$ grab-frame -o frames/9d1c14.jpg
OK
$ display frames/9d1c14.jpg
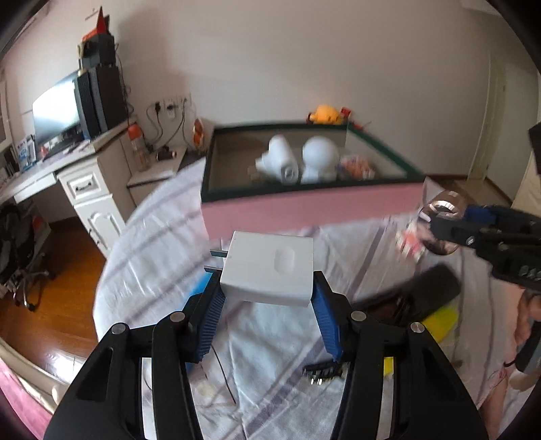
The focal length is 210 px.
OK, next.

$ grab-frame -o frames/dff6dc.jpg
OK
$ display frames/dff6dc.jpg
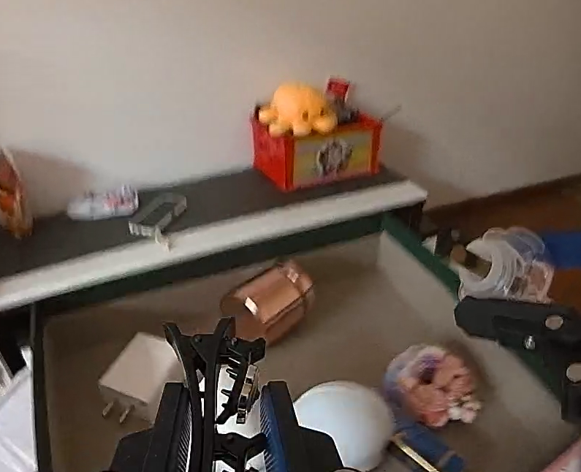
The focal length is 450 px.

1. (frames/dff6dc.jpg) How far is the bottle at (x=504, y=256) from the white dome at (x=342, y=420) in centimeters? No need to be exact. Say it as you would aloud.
Eleven centimetres
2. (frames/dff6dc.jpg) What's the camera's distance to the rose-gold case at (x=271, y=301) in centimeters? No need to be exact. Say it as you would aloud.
Twenty-nine centimetres
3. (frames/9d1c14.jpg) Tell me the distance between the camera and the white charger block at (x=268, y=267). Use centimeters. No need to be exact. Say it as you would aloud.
Eleven centimetres
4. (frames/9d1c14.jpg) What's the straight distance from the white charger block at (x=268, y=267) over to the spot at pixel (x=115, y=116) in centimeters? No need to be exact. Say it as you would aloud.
One hundred twenty centimetres
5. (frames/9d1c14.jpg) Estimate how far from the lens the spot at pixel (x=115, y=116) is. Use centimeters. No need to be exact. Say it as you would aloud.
Seventy-nine centimetres
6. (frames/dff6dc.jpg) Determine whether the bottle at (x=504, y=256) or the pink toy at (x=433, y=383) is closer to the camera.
The bottle
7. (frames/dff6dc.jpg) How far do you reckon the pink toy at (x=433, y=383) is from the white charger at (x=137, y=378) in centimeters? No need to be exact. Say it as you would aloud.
Eighteen centimetres
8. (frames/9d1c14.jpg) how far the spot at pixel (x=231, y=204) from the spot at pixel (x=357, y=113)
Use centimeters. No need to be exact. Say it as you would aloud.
One hundred fifty centimetres
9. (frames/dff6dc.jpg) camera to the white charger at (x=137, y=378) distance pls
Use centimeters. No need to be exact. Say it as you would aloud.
Twenty-five centimetres
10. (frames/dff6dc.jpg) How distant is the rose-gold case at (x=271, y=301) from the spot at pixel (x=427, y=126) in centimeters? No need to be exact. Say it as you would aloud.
One hundred fifty-one centimetres
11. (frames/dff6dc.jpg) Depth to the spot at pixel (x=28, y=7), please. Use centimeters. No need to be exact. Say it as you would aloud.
Eighty-five centimetres
